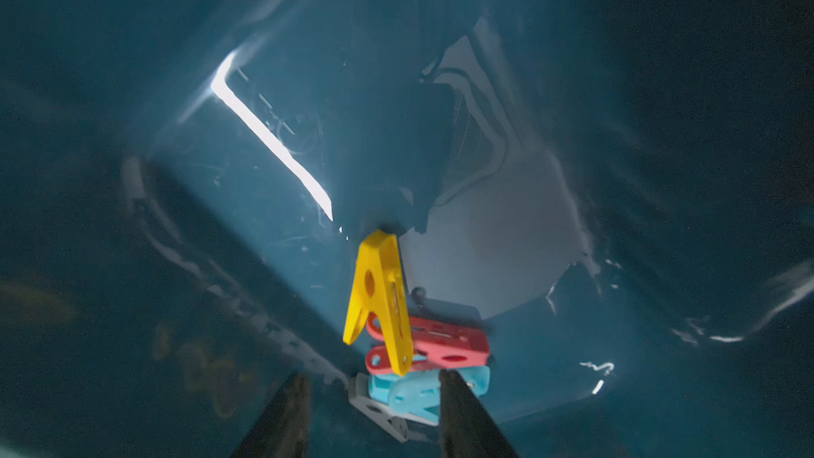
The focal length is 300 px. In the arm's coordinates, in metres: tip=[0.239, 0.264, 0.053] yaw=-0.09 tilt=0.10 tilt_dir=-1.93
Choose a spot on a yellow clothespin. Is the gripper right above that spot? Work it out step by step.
Yellow clothespin: pixel (377, 295)
Spot straight below the gripper: (379, 322)
Offset right in the image ≈ -0.001 m
Offset up in the image ≈ 0.009 m
Image right, in the arm's axes = (cos(yaw), sin(yaw)) = (cos(-0.09), sin(-0.09)) = (0.996, -0.090)
Image up, in the arm's axes = (-sin(yaw), cos(yaw)) = (0.090, 0.996)
Move = offset right × image right + offset up × image up = -0.001 × (0.996, -0.090) + 0.009 × (0.090, 0.996) = (0.000, 0.009) m
New position = tip + move = (0.239, 0.264) + (0.000, 0.009) = (0.239, 0.273) m
Length of the move = √(0.000² + 0.009²) = 0.009 m
Lined up (within 0.02 m)? 0.009 < 0.02, so yes
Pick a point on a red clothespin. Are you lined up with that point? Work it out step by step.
Red clothespin: pixel (452, 346)
Spot straight below the gripper: (379, 322)
Offset right in the image ≈ 0.032 m
Offset up in the image ≈ -0.026 m
Image right, in the arm's axes = (cos(yaw), sin(yaw)) = (cos(-0.09), sin(-0.09)) = (0.996, -0.090)
Image up, in the arm's axes = (-sin(yaw), cos(yaw)) = (0.090, 0.996)
Move = offset right × image right + offset up × image up = 0.032 × (0.996, -0.090) + (-0.026) × (0.090, 0.996) = (0.030, -0.029) m
New position = tip + move = (0.239, 0.264) + (0.030, -0.029) = (0.269, 0.235) m
Length of the move = √(0.030² + (-0.029)²) = 0.042 m
Lined up (within 0.02 m)? 0.042 ≥ 0.02, so no
